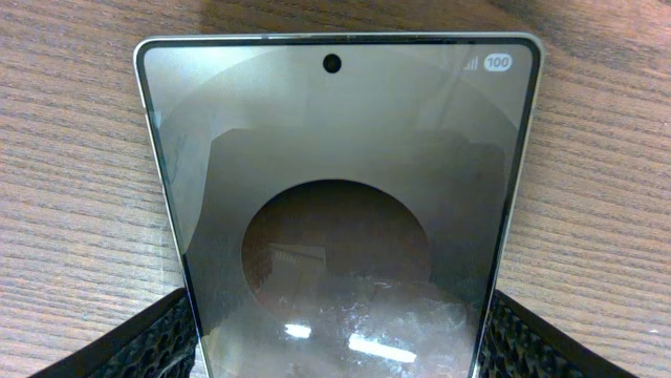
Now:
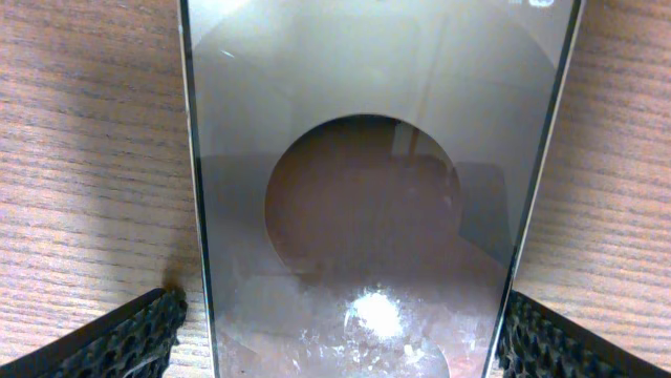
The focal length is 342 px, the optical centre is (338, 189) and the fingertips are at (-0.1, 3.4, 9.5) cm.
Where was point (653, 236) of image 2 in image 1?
[591, 256]
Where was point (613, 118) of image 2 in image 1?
[556, 159]
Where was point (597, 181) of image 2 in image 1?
[544, 209]
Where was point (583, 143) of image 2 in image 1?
[532, 178]
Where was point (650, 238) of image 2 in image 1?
[589, 258]
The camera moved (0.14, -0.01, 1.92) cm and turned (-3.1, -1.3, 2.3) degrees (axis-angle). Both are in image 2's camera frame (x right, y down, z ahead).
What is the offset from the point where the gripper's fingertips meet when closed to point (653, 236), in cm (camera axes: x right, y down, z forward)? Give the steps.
In image 1: (591, 256)
Lens distortion: small
With the camera's turn undone = (591, 256) rotated by (3.1, 1.3, -2.3) degrees = (603, 228)
Disparity in x = 603 − 653 = -50 px
Pixels from centre = 603 − 338 = 265 px
Depth = (focal length × move right − pixels from centre × move ahead) / disparity = (342 × 0.14 − 265 × 1.92) / (-50) = (47.88 − 508.8) / (-50) = -460.92 / (-50) = 9.2 cm
Right of the camera = (x − centre x) × depth / focal length = (653 − 338) × 9.2 / 342 = 8.5 cm
Down from the camera = (y − centre y) × depth / focal length = (236 − 189) × 9.2 / 342 = 1.3 cm
Offset = (right, down, depth) − fingertips = (8.5, 1.3, 9.2) − (-0.1, 3.4, 9.5) = (8.6, -2.1, -0.3) cm
Between the fingers? no
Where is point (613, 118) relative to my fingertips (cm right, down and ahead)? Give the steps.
In image 1: (556, 159)
Lens distortion: small
With the camera's turn undone = (556, 159) rotated by (3.1, 1.3, -2.3) degrees = (567, 131)
Disparity in x = 567 − 613 = -46 px
Pixels from centre = 567 − 338 = 229 px
Depth = (focal length × move right − pixels from centre × move ahead) / disparity = (342 × 0.14 − 229 × 1.92) / (-46) = (47.88 − 439.68) / (-46) = -391.8 / (-46) = 8.5 cm
Right of the camera ≈ 7.0 cm
Down from the camera ≈ -1.8 cm
Offset = (right, down, depth) − fingertips = (7.0, -1.8, 8.5) − (-0.1, 3.4, 9.5) = (7.1, -5.2, -1.0) cm
Between the fingers? no
